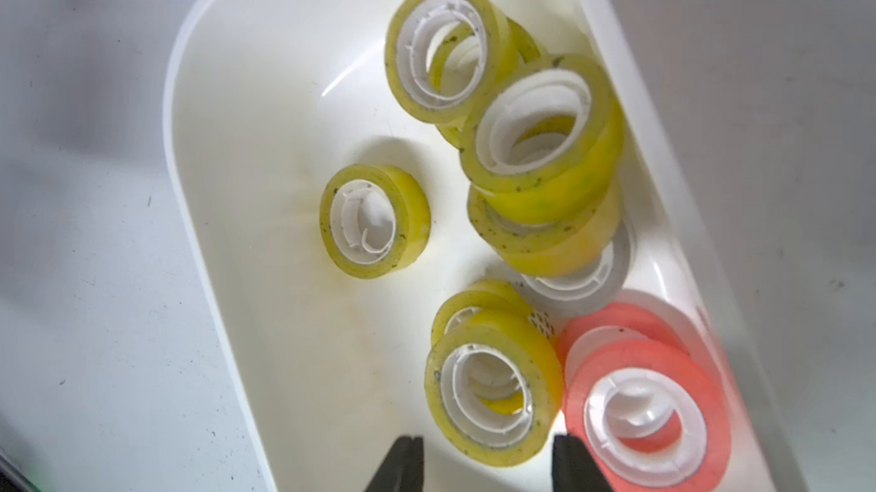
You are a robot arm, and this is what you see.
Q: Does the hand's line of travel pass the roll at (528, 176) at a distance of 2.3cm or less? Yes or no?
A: no
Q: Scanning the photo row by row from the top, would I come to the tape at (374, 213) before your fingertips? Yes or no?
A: yes
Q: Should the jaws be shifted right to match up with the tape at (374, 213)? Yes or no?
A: no
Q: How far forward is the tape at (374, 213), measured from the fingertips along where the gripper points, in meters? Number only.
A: 0.120
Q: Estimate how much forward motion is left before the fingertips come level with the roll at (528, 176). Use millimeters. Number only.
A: 48
